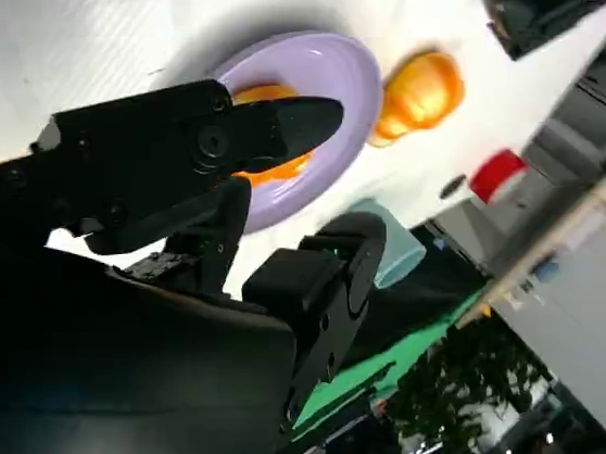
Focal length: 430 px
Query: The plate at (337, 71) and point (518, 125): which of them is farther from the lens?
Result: point (518, 125)
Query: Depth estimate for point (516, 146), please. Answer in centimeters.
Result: about 74 cm
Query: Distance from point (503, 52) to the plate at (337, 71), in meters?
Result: about 0.25 m
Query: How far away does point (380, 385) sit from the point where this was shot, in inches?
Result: about 52 in
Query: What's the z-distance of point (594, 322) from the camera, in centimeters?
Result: about 212 cm
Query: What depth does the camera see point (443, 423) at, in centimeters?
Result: about 369 cm
